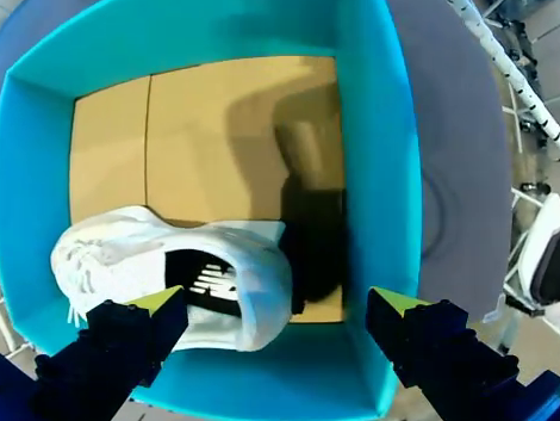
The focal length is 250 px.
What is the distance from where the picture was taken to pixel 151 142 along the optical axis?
0.246 meters

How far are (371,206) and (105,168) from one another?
0.293 meters

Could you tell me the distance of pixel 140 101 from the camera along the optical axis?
0.244 m

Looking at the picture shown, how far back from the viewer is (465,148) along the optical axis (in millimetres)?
225

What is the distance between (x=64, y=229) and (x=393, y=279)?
1.234ft

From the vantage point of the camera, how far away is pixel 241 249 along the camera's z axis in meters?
0.160

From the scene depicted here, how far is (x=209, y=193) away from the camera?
245 mm

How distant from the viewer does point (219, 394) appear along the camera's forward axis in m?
0.141

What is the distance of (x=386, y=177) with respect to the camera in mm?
127

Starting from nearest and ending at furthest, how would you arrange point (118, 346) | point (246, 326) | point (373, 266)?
point (118, 346)
point (246, 326)
point (373, 266)

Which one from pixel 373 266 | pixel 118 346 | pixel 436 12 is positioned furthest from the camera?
pixel 436 12

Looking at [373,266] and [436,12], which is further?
[436,12]

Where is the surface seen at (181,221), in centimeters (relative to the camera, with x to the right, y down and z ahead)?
(-10.2, 1.2, 24.9)

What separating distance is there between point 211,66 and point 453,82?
0.284 m

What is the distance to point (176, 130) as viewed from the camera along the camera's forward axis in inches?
9.59

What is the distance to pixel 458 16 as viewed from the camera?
207 millimetres

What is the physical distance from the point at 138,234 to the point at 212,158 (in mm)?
106

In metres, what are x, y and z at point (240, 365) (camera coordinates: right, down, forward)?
(-0.032, 0.128, 0.177)

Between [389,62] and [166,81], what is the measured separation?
9.61 inches

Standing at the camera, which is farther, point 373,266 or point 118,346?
point 373,266

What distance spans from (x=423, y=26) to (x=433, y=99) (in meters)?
0.107

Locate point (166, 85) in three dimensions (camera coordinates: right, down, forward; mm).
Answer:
(-131, -141, 241)

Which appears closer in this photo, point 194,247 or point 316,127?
point 194,247
